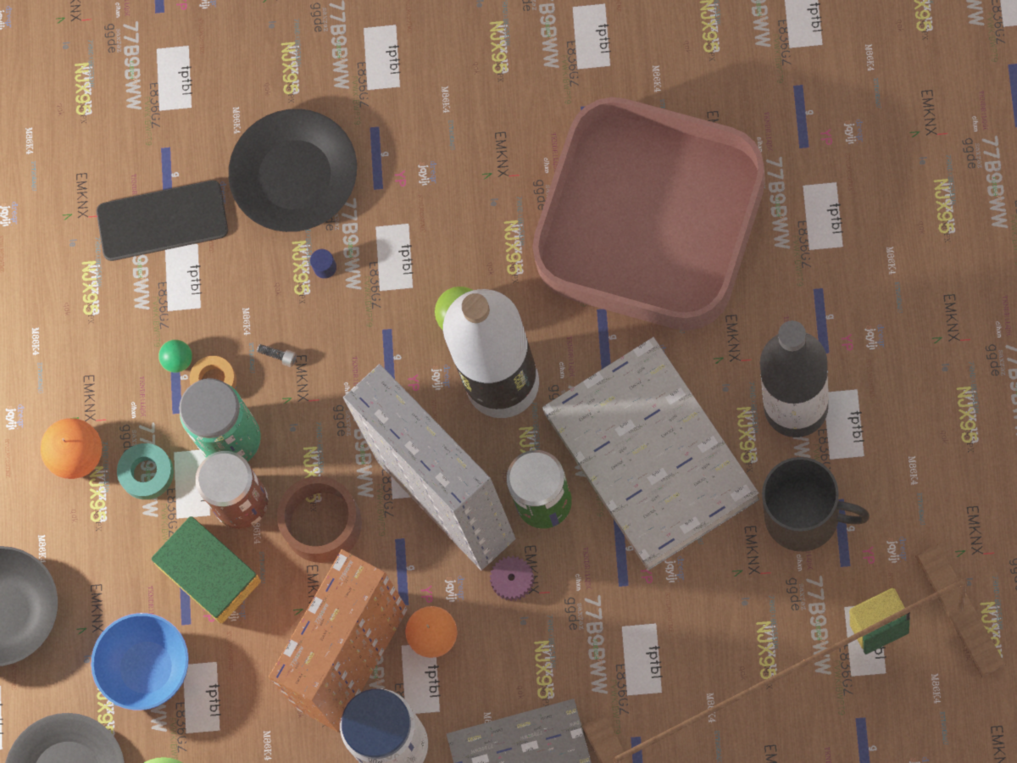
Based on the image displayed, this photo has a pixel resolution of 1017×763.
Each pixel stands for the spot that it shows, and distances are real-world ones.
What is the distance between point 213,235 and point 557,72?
18.21 inches

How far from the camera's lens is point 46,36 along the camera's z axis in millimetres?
4223

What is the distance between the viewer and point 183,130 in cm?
417.2

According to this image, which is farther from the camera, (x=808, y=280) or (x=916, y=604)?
(x=808, y=280)

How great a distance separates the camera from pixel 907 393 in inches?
157.24

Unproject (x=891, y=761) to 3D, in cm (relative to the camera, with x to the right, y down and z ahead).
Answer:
(43.8, 43.4, 387.9)

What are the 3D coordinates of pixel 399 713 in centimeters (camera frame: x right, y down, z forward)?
(-12.2, 37.0, 379.5)

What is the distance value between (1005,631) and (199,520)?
954 mm

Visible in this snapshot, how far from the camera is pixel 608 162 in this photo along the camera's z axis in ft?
13.466

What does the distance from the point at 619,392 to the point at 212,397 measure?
479 mm

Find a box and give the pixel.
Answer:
(339, 639)

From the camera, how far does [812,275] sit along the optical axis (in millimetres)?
4044

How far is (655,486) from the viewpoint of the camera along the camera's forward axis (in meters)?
3.960

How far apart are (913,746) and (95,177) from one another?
1210 mm

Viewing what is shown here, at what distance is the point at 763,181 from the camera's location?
405.2 cm

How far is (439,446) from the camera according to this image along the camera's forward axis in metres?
3.725

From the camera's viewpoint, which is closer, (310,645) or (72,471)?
(310,645)
